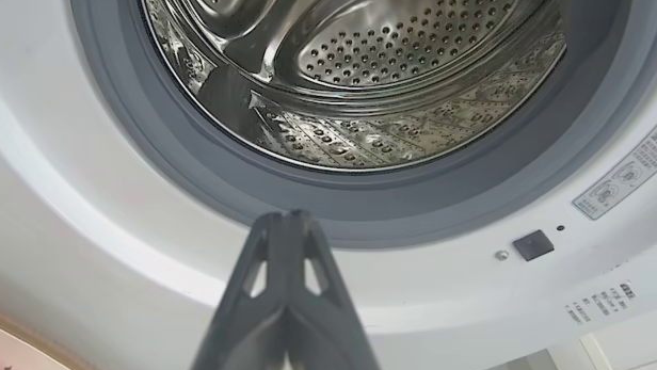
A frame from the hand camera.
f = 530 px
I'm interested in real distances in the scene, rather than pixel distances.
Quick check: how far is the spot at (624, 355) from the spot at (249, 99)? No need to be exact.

172 cm

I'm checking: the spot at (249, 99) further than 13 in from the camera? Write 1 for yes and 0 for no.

1

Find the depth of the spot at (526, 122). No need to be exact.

39 cm

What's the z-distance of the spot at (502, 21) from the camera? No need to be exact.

71 cm

